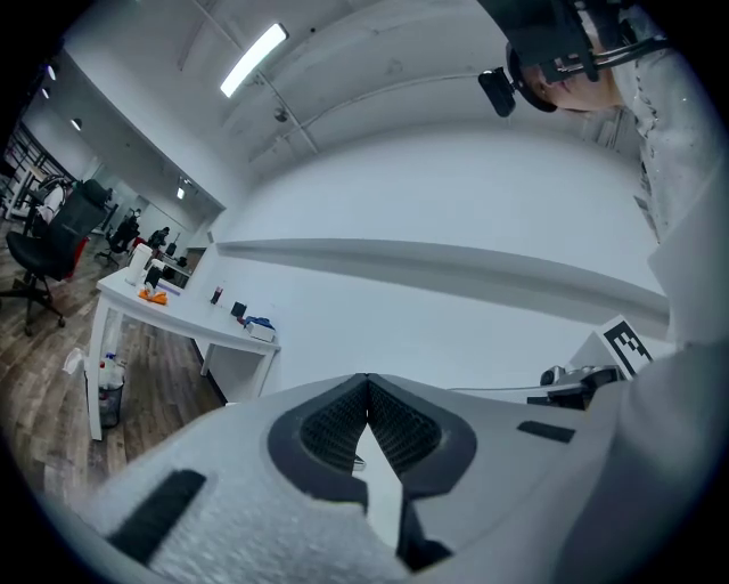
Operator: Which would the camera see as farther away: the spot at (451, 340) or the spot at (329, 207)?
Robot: the spot at (329, 207)
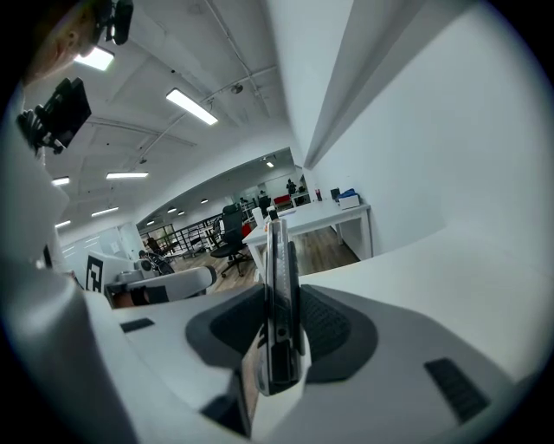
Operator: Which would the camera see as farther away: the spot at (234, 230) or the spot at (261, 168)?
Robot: the spot at (261, 168)
